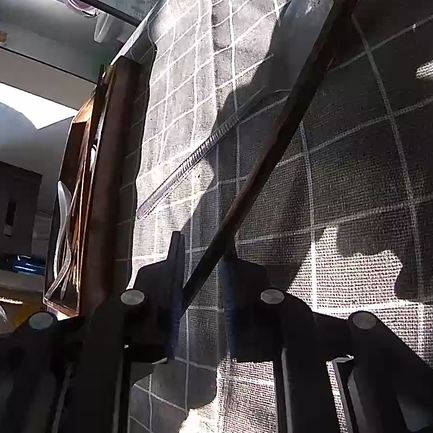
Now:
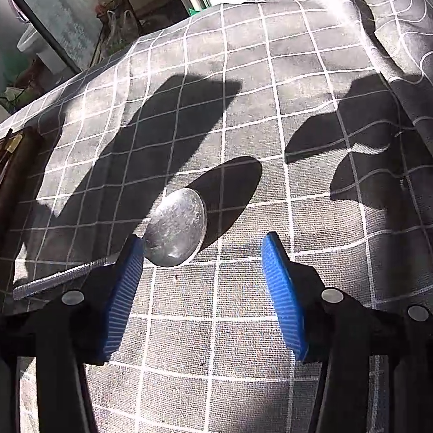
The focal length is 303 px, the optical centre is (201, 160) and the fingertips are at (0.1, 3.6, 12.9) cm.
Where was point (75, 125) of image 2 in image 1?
[168, 34]
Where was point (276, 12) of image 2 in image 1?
out of view
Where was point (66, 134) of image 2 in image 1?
[161, 46]
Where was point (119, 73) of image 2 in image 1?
out of view
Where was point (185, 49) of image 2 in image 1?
out of view
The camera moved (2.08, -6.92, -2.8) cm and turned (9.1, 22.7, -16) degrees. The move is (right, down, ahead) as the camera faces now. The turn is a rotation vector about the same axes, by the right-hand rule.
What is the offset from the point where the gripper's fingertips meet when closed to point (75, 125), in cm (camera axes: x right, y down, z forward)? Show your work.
Match in image 1: (168, 34)
Lens distortion: too large to triangulate
Estimated depth ≈ 31.6 cm
Right of the camera ≈ -14.1 cm
Down from the camera ≈ -3.8 cm
Offset = (right, down, depth) - fingertips = (-14.1, -3.8, 31.6) - (0.1, 3.6, 12.9) = (-14.2, -7.4, 18.7) cm
Between the fingers? no
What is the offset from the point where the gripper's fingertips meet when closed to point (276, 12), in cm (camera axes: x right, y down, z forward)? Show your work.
Match in image 1: out of view, so can't triangulate
Estimated depth ≈ 27.5 cm
Right of the camera ≈ 7.6 cm
Down from the camera ≈ -15.1 cm
Offset = (right, down, depth) - fingertips = (7.6, -15.1, 27.5) - (0.1, 3.6, 12.9) = (7.5, -18.7, 14.6) cm
Between the fingers? no
